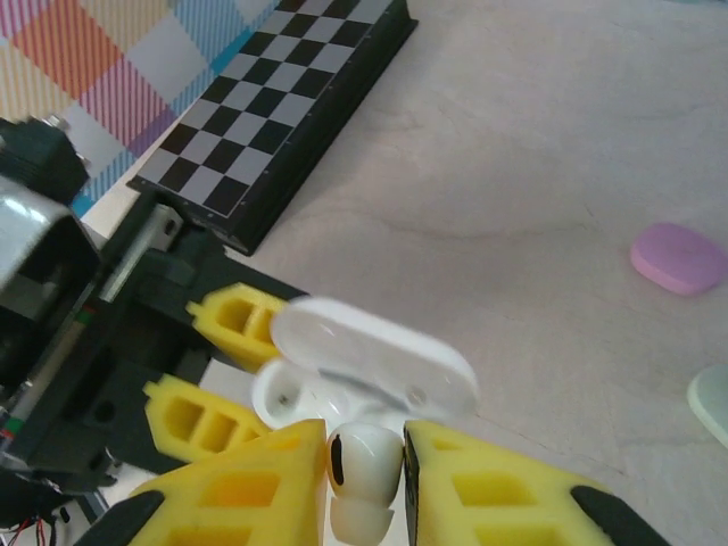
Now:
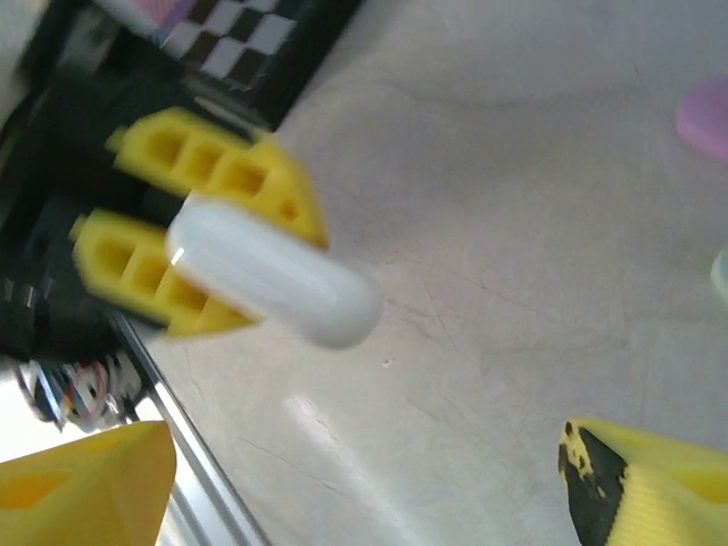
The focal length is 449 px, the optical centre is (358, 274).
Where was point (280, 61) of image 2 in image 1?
[260, 192]
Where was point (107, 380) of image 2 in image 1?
[51, 538]
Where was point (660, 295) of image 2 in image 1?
[646, 419]
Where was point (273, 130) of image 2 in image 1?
[250, 253]
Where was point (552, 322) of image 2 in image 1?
[548, 451]
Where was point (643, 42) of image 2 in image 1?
[590, 186]
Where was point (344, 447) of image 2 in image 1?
out of view
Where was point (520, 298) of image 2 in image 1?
[514, 426]
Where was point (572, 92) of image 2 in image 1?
[536, 227]
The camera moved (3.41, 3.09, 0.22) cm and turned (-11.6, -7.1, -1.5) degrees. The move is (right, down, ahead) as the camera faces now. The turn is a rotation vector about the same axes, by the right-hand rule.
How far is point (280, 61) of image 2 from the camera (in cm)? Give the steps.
Match in image 1: (260, 192)
Lens distortion: small
With the camera's turn undone = (260, 192) rotated by (11.6, 7.1, 1.5) degrees = (317, 94)
Shift in x = 317 - 280 = 37 px
Pixels from centre = 317 - 358 = -41 px
Depth = (focal length * move right - pixels from centre * move ahead) / shift = (449 * 3.41 - (-41) * 0.22) / 37 = (1531.09 - (-9.02)) / 37 = 1540.11 / 37 = 41.6 cm
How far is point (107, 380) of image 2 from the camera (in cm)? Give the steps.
Match in image 1: (51, 538)
Lens distortion: small
With the camera's turn undone = (51, 538) rotated by (11.6, 7.1, 1.5) degrees = (143, 408)
Shift in x = 143 - 107 = 36 px
Pixels from centre = 143 - 358 = -215 px
Depth = (focal length * move right - pixels from centre * move ahead) / shift = (449 * 3.41 - (-215) * 0.22) / 36 = (1531.09 - (-47.3)) / 36 = 1578.39 / 36 = 43.8 cm
